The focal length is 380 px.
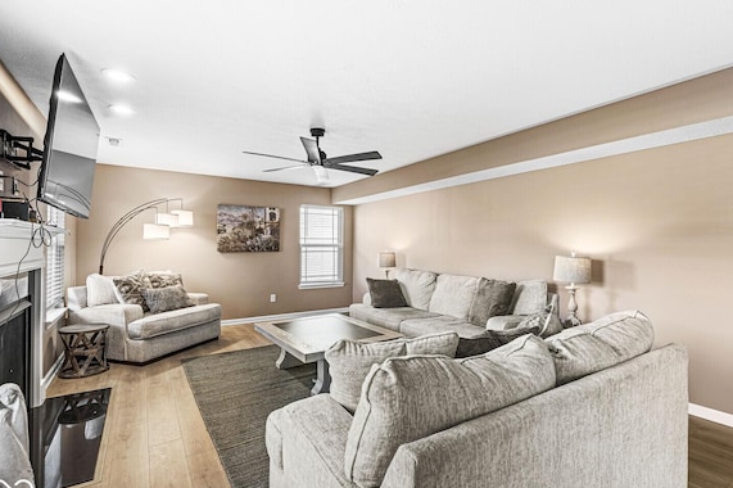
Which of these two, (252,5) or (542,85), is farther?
(542,85)

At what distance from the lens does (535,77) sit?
2.52 meters

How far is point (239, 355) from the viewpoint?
14.2 ft

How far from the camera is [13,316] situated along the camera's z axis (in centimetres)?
246

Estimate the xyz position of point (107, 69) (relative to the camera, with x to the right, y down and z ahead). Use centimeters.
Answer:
(-166, -112, 249)

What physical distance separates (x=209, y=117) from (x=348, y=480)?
10.3 ft

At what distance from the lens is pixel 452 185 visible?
5059 millimetres

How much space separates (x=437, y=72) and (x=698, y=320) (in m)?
2.72

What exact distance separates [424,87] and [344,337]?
2.13 metres

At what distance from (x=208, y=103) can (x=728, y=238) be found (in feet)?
13.2

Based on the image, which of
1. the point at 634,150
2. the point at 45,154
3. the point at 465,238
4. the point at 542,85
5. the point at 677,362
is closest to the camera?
the point at 677,362

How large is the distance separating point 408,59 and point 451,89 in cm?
55

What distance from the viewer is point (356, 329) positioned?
3.72 meters

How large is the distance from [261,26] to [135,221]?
4.42 meters

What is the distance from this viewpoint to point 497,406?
112 centimetres

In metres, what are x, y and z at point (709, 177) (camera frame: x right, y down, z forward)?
(2.56, -0.49, 2.75)

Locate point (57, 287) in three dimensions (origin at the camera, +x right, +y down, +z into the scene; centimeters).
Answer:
(-331, 47, 412)

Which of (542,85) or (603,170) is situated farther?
(603,170)

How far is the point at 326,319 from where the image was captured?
4.11m

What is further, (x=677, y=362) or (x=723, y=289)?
(x=723, y=289)

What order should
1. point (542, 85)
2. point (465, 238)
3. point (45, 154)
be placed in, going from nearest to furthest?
point (45, 154) < point (542, 85) < point (465, 238)

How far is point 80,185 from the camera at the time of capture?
104 inches

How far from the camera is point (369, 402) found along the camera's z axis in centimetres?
107
